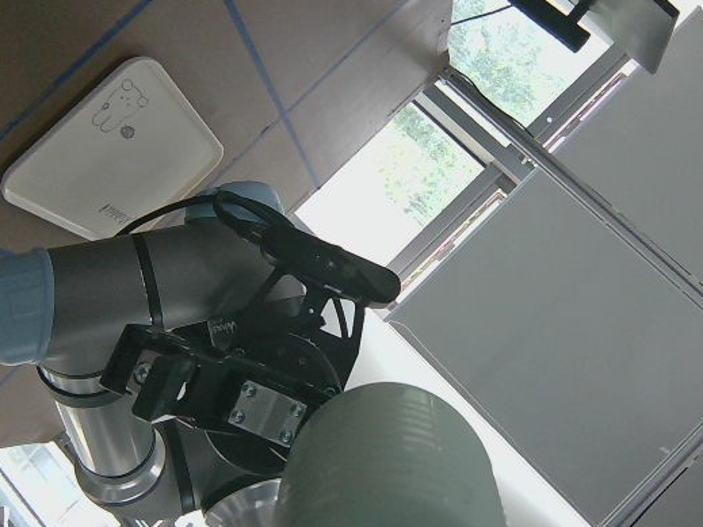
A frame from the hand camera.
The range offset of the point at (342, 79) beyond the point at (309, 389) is 2.5 feet.
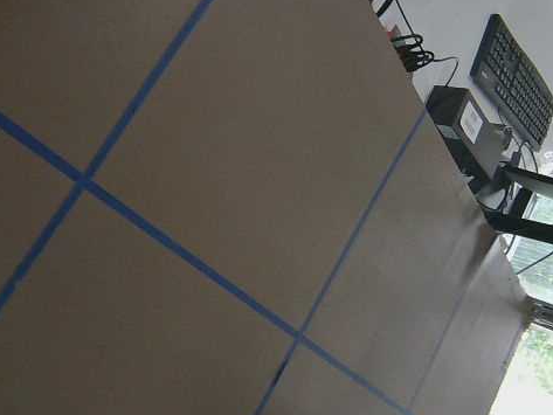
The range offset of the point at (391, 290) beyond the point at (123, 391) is 0.9 feet.
